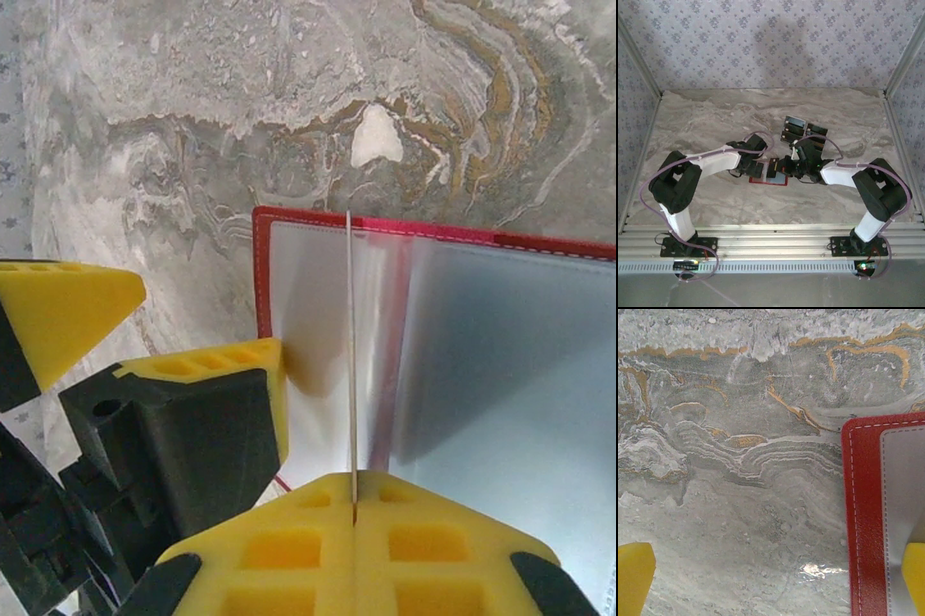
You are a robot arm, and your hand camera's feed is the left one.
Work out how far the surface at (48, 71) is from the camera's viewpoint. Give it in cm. 45.0 centimeters
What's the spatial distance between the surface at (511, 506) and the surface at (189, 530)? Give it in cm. 8.3 centimeters
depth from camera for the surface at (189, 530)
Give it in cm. 13.6 centimeters
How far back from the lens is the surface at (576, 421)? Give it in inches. 3.9 inches
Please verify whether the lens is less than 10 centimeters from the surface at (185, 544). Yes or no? yes
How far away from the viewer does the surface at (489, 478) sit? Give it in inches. 4.6 inches
